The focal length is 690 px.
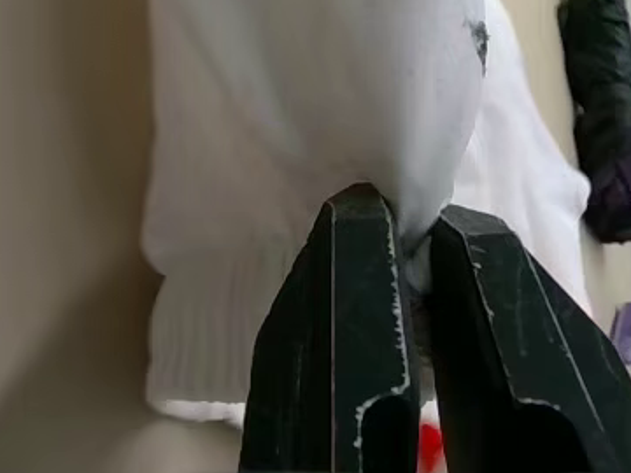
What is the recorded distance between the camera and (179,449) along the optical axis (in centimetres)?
12.2

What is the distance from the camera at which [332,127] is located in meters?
0.088

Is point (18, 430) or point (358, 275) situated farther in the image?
point (18, 430)

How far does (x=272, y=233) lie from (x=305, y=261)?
3.5 cm

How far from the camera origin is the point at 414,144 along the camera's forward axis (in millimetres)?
81

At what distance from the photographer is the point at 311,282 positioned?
0.071 metres

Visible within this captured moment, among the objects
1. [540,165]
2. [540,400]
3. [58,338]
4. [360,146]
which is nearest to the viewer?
[540,400]

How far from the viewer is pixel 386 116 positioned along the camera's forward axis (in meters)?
0.082

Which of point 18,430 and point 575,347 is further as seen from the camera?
point 18,430

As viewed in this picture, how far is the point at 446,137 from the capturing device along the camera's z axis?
0.082 m

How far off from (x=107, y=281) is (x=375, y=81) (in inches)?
2.54

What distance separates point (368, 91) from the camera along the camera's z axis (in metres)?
0.082

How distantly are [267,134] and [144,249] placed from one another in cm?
3.9

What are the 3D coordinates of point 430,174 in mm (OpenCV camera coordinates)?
(14, -7, 82)

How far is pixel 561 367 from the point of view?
0.205 feet

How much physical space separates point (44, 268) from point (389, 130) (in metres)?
0.063

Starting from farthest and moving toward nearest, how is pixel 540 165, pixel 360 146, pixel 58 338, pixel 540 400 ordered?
pixel 540 165
pixel 58 338
pixel 360 146
pixel 540 400

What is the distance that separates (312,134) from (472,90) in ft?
0.072

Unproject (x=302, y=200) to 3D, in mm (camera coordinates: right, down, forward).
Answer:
(-2, -5, 99)

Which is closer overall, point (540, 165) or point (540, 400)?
point (540, 400)

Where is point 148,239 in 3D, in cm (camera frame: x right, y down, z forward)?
(-2.9, 0.0, 12.5)

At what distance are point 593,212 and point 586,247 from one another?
0.091 feet

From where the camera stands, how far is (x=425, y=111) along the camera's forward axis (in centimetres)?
8.0
